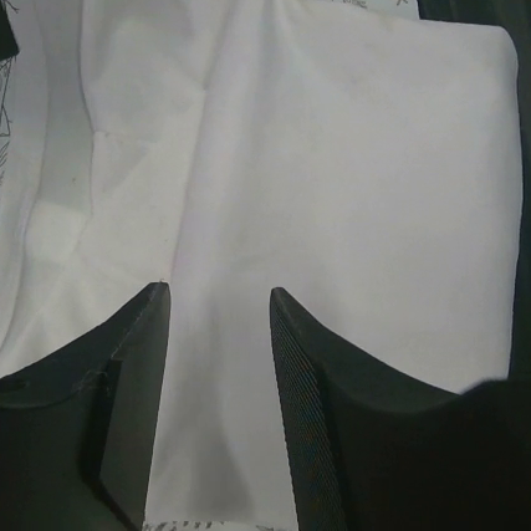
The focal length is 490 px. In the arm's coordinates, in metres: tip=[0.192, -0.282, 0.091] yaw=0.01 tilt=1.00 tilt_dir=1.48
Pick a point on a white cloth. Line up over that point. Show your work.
White cloth: at (320, 151)
Spot straight below the gripper: (195, 294)
Error right in the picture ≈ 0.054 m
Error up in the picture ≈ 0.062 m
Picture right, in the arm's axes = (cos(yaw), sin(yaw)) = (cos(0.01), sin(0.01)) = (1.000, 0.010)
Picture up, in the arm's axes = (-sin(yaw), cos(yaw)) = (-0.010, 1.000)
Move = error right · picture right + error up · picture up = 0.054 · (1.000, 0.010) + 0.062 · (-0.010, 1.000) = (0.053, 0.063) m
New position = tip + move = (0.192, -0.282) + (0.053, 0.063) = (0.245, -0.219) m
Distance to move = √(0.053² + 0.063²) = 0.082 m
Lined up before moving (within 0.02 m)? 0.082 ≥ 0.02, so no
